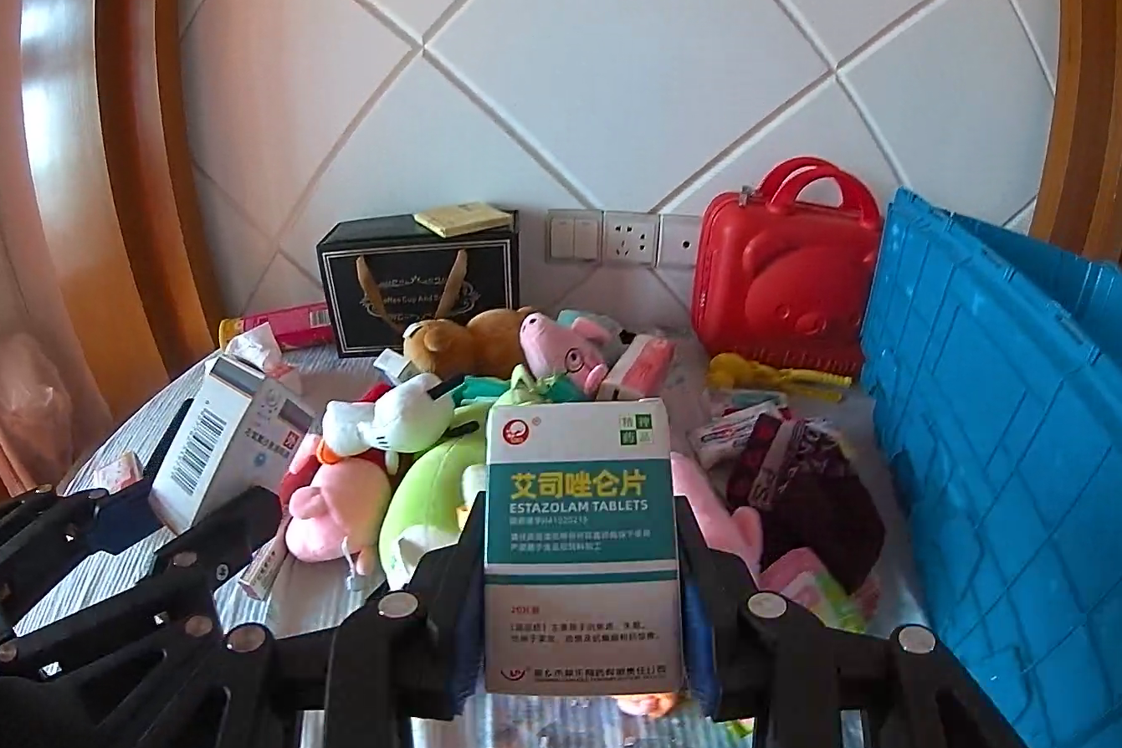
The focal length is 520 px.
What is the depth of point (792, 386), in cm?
64.9
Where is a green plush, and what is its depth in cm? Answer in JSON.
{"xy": [431, 504], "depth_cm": 35.1}
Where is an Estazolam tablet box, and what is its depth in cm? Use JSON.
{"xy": [584, 545], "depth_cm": 9.2}
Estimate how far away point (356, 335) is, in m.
0.70
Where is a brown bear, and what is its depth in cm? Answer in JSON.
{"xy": [463, 339], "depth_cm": 57.5}
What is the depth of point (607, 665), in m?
0.08
